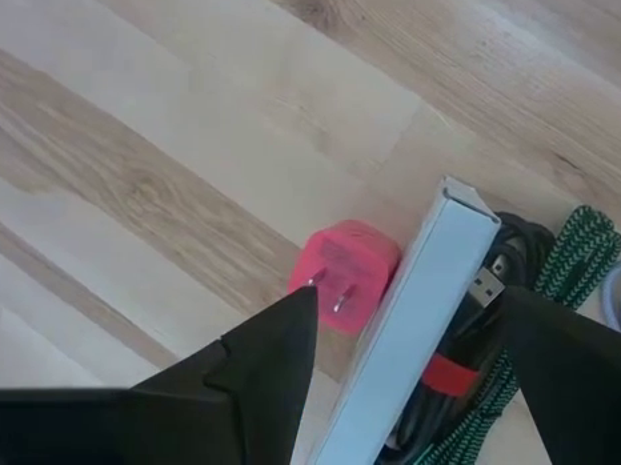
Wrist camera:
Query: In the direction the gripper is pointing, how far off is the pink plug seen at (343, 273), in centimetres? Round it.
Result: 5 centimetres.
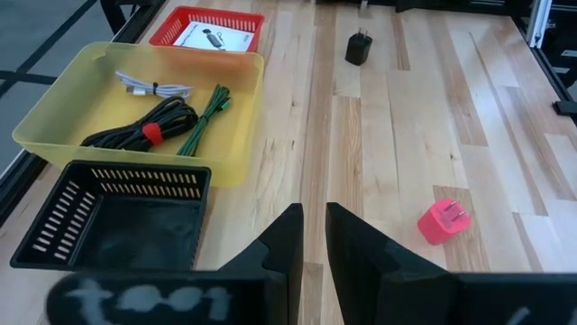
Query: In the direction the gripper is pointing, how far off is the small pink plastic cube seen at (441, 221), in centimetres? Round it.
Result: 16 centimetres.
